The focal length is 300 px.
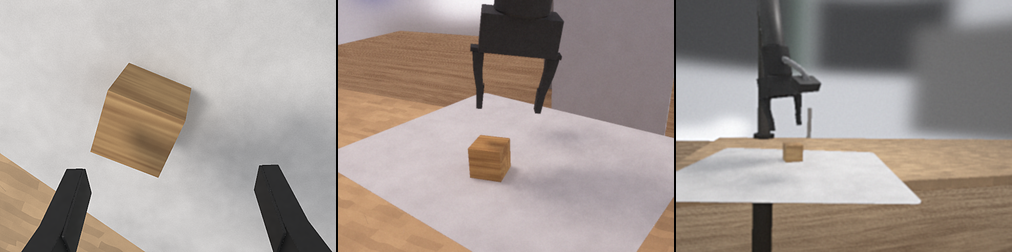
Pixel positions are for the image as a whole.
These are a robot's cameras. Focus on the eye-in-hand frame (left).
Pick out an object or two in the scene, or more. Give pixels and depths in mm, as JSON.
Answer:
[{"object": "block", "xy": [141, 119], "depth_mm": 178}]

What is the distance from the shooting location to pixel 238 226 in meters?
0.279

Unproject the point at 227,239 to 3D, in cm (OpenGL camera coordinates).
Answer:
(5.8, -11.1, -29.1)

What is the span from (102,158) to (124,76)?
0.314 ft

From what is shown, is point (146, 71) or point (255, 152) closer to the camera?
point (146, 71)

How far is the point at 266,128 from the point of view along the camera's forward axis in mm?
223

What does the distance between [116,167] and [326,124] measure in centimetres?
17.2

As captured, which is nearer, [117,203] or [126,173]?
[126,173]

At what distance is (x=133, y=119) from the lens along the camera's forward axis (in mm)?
178

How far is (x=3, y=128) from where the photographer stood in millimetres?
259

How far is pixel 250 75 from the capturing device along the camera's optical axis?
0.669 ft

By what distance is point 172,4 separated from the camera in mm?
188

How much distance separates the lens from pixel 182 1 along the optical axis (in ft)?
0.610

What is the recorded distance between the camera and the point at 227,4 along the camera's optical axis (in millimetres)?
183

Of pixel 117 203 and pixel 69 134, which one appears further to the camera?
pixel 117 203

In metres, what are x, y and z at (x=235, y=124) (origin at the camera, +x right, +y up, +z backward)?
(0.051, 0.001, -0.225)

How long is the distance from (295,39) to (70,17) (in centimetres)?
14.8

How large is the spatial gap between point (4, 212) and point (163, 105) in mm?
246
